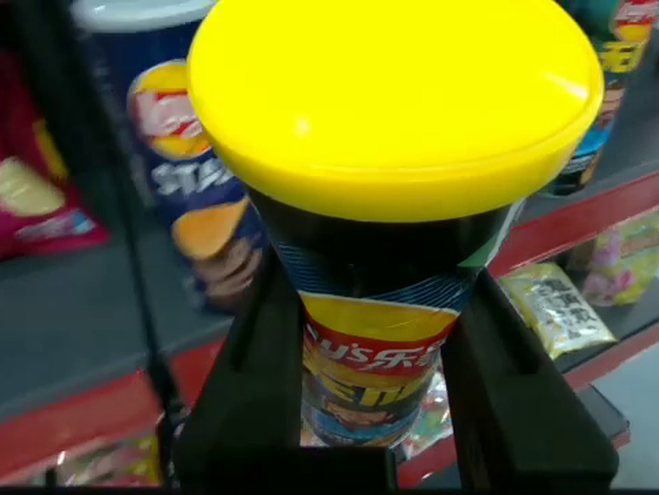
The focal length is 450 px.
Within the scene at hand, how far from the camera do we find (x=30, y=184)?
0.376m

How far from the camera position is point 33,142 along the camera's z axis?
393 millimetres

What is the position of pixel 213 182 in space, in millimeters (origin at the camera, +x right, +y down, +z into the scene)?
(-64, -36, 248)

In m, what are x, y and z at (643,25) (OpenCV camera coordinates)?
(0.236, -0.167, 0.335)

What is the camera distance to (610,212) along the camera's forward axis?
412 mm

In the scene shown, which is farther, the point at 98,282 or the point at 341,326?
the point at 98,282

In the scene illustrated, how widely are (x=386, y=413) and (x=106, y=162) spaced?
479 millimetres

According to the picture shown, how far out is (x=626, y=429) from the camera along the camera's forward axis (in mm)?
1065

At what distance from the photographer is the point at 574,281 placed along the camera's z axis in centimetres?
86.3

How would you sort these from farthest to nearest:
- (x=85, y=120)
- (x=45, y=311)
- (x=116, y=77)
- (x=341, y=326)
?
1. (x=85, y=120)
2. (x=45, y=311)
3. (x=116, y=77)
4. (x=341, y=326)

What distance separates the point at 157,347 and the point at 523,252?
306 millimetres

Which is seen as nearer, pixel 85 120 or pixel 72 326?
pixel 72 326

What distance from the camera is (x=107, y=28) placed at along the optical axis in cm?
20.2

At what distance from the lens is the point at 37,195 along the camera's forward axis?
0.376 m

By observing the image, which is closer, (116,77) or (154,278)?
(116,77)

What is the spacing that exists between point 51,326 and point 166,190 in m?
0.163

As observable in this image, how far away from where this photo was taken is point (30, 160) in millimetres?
384

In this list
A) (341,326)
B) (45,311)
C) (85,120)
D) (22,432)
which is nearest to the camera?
(341,326)

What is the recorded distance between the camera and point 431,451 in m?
0.653

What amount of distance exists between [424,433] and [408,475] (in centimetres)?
6.5

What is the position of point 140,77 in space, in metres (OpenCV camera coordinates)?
(-0.090, -0.081, 0.215)

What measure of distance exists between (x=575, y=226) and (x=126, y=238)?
405mm

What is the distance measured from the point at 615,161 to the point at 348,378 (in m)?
0.457
